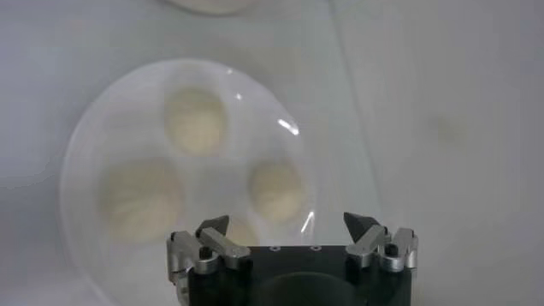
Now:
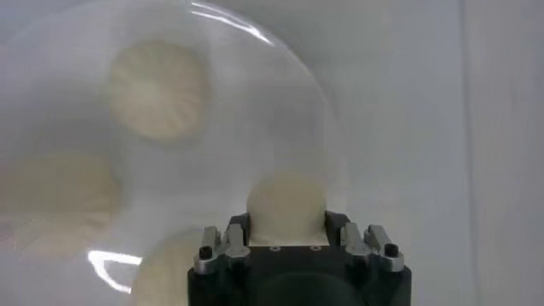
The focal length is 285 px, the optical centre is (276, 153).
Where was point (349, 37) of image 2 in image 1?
[304, 79]
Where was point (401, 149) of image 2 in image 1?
[345, 149]
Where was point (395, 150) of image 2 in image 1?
[341, 150]
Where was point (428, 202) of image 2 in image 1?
[366, 183]
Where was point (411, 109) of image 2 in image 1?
[346, 123]
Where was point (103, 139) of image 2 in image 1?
[164, 152]
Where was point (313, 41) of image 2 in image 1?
[284, 82]
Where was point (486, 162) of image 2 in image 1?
[392, 154]
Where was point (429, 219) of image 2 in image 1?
[369, 195]
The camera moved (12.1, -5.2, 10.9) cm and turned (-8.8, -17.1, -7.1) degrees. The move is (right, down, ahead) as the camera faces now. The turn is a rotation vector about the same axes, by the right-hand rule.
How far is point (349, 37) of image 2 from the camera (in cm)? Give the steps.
Match in image 1: (304, 79)
Lens distortion: small
With the camera's turn undone = (304, 79) rotated by (8.8, 17.1, 7.1) degrees = (413, 31)
Disparity in x = 413 - 349 = 64 px
Pixels from centre = 413 - 276 = 137 px
Depth = (focal length × move right - pixels from centre × move ahead) / disparity = (285 × 12.1 - 137 × 10.9) / 64 = (3448.5 - 1493.3) / 64 = 1955.2 / 64 = 30.6 cm
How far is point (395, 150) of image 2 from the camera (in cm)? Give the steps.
Match in image 1: (341, 150)
Lens distortion: small
With the camera's turn undone = (341, 150) rotated by (8.8, 17.1, 7.1) degrees = (444, 117)
Disparity in x = 444 - 395 = 49 px
Pixels from centre = 444 - 276 = 168 px
Depth = (focal length × move right - pixels from centre × move ahead) / disparity = (285 × 12.1 - 168 × 10.9) / 49 = (3448.5 - 1831.2) / 49 = 1617.3 / 49 = 33.0 cm
